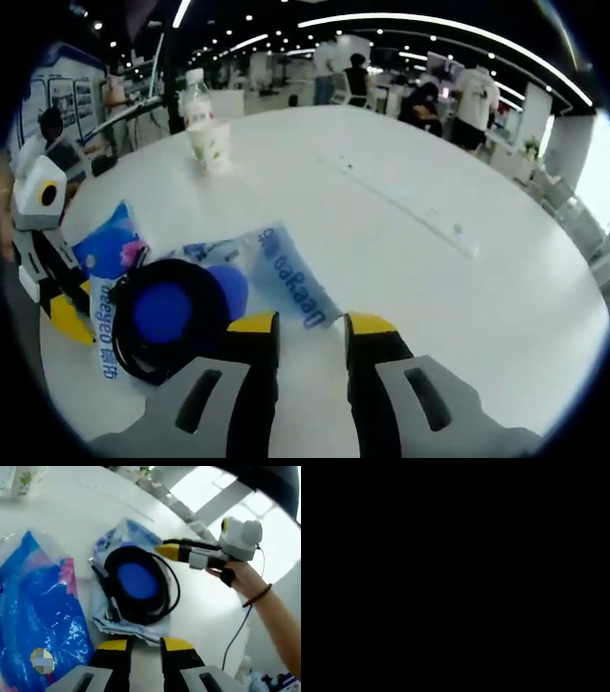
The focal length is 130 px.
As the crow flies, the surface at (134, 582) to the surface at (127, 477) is 118.4 inches.
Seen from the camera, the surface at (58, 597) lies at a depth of 3.0 inches.
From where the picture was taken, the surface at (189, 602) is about 9.9 inches away.
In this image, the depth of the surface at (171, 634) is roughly 6.5 inches.
